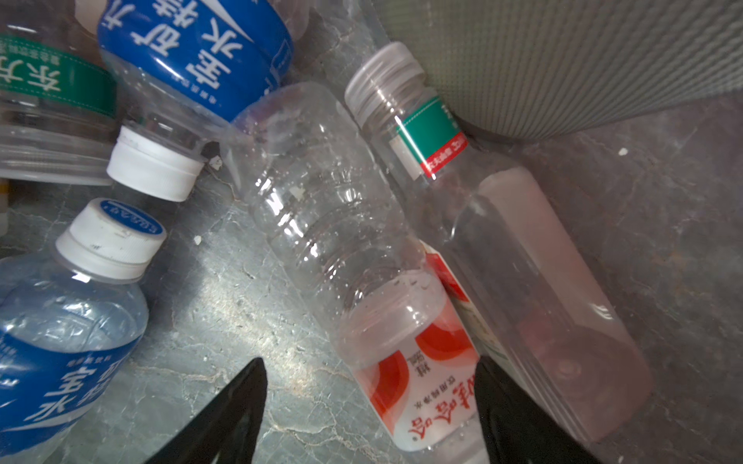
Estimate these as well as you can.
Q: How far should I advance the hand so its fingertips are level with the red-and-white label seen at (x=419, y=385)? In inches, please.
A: 0.4 in.
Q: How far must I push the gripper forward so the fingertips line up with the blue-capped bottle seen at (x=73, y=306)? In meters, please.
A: 0.018 m.
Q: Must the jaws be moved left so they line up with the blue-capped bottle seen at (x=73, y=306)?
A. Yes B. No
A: A
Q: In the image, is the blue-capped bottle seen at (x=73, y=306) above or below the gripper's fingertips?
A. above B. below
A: A
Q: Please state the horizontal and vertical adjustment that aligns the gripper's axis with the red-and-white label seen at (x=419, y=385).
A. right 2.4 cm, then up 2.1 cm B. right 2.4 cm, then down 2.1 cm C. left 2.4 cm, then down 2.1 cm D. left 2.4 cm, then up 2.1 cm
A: B
